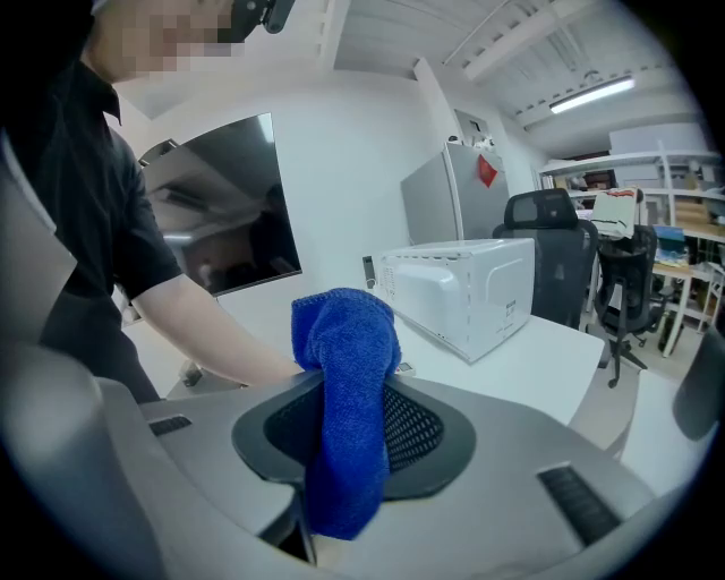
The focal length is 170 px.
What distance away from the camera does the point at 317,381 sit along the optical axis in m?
0.092

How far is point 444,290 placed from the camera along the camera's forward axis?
33.8 cm

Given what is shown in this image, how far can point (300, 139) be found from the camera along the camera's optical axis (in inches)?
37.65

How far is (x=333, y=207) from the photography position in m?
1.114

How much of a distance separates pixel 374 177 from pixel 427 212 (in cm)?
48.8

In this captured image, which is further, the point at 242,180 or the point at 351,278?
the point at 351,278

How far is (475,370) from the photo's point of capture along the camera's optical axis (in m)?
0.319

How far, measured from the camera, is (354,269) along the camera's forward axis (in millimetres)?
1230

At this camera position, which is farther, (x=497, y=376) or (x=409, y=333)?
(x=409, y=333)

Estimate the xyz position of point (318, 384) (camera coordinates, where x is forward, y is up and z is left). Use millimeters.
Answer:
(89, -56, 23)

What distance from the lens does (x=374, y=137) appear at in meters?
1.069

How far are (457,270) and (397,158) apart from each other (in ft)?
4.217

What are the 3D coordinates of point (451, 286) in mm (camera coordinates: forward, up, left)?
(331, 3, -192)

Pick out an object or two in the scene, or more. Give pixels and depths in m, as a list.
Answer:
- blue cloth (346, 384): 0.089 m

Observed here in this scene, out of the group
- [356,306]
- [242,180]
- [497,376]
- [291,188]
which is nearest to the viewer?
[356,306]

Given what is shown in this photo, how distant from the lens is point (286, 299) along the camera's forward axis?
114.1cm

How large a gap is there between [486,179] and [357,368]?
1.157 m

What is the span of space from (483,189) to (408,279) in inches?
31.29
